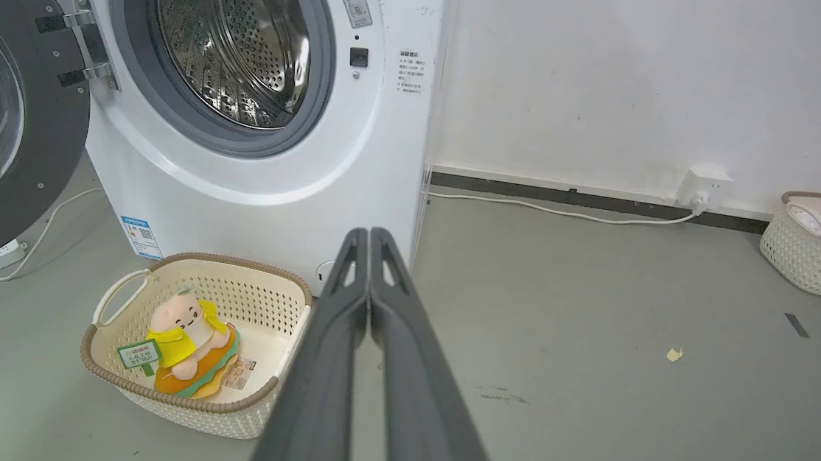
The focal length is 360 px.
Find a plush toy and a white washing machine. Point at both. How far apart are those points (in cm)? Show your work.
Plush toy: at (200, 341), depth: about 54.4 cm
White washing machine: at (242, 67), depth: about 55.5 cm
Gap in the image plane: about 42.3 cm
Depth gap = 55.5 - 54.4 = 1.1 cm
Straight-line distance = sqrt(gap in the image plane^2 + depth gap^2) = sqrt(42.3^2 + 1.1^2) = 42.3 cm
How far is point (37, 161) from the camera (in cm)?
50.3
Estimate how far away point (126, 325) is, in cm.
55.9
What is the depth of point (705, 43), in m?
0.733
